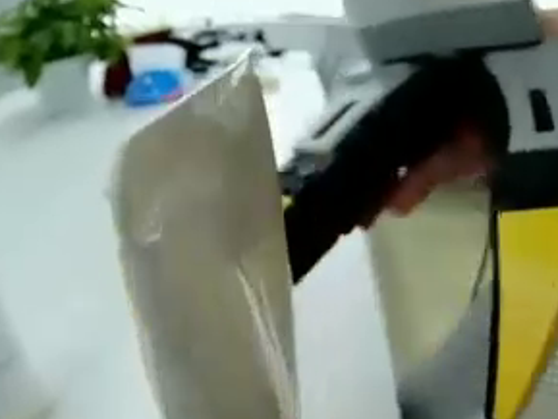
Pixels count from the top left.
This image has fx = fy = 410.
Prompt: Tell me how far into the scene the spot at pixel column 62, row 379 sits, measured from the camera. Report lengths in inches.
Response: Roughly 8 in.

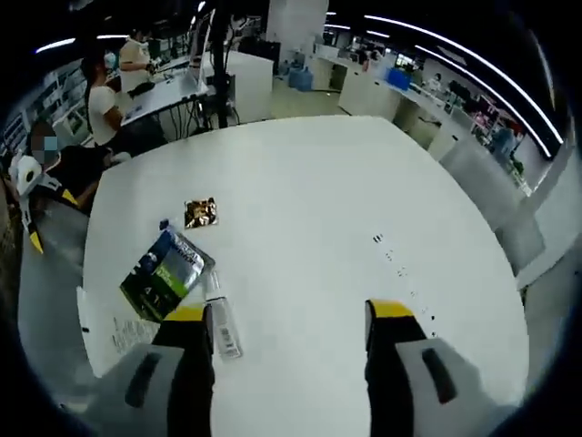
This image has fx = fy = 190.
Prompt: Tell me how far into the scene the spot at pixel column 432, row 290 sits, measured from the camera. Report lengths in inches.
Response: Roughly 11 in.

